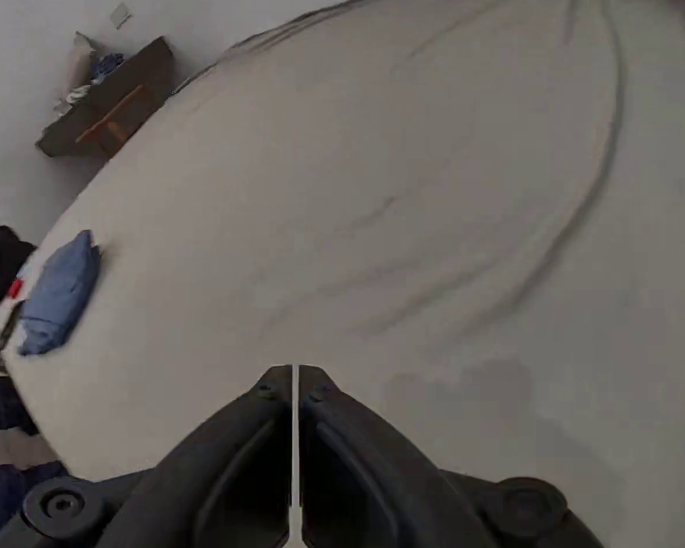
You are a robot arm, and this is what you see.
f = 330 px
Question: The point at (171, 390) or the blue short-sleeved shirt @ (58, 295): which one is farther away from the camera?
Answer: blue short-sleeved shirt @ (58, 295)

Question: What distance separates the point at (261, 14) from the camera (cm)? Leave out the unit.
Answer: 108.2

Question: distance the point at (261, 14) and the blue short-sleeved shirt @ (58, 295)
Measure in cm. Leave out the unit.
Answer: 134.0

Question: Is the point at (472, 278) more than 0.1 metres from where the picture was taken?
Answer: yes

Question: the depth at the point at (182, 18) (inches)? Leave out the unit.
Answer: 44.4

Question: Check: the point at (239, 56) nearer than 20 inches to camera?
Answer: no

